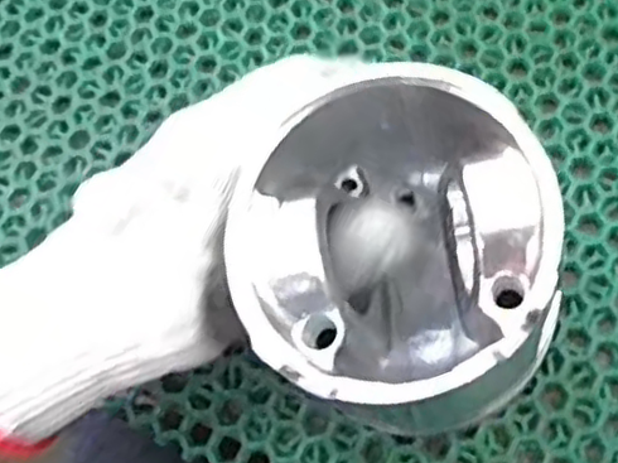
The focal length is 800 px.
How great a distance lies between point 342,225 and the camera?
24.6 centimetres

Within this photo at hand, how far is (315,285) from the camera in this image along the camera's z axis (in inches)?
8.96

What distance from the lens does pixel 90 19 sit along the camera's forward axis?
38.0 cm

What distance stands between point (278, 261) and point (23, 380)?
76 mm

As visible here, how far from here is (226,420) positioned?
302 mm

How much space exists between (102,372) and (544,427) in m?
0.142

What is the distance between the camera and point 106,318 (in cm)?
24.4

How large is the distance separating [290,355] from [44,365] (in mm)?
73

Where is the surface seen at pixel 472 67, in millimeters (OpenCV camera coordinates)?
(68, -69, 325)

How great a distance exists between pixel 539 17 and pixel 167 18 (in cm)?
16.6

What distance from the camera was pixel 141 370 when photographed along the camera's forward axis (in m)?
0.249

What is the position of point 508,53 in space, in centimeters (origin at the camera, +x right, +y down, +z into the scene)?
(8.3, -7.5, 32.3)

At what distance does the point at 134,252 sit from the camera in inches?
9.46

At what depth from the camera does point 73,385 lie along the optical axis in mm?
247

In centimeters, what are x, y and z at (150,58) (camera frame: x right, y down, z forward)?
(-6.8, -7.7, 36.5)

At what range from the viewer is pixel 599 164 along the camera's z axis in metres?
0.297
